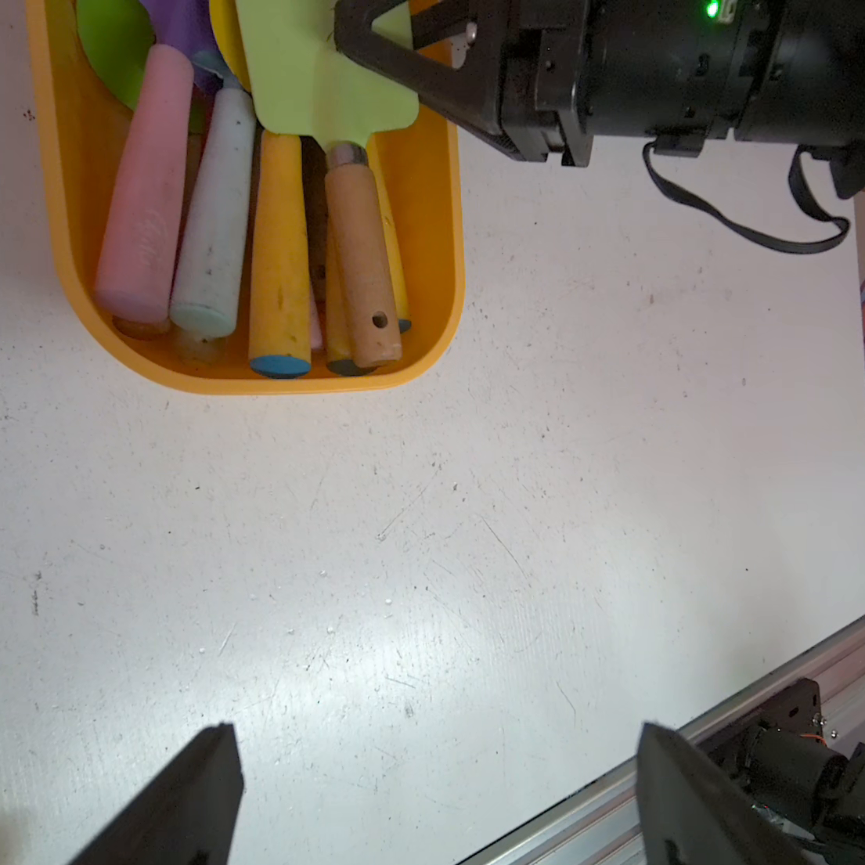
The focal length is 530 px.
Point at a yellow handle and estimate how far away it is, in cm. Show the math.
Position in the image: (277, 275)
Edge pixels: (278, 377), (286, 136)
Apparent size = √((286 - 278)² + (377 - 136)²) = 241 px
Real size ≈ 10.6 cm
Depth = focal length × real size / apparent size = 530 × 10.6 / 241 = 23.3 cm
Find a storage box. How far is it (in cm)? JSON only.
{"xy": [84, 193], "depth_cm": 20.6}
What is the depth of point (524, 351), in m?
0.350
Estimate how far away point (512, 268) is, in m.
0.345
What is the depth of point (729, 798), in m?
0.074
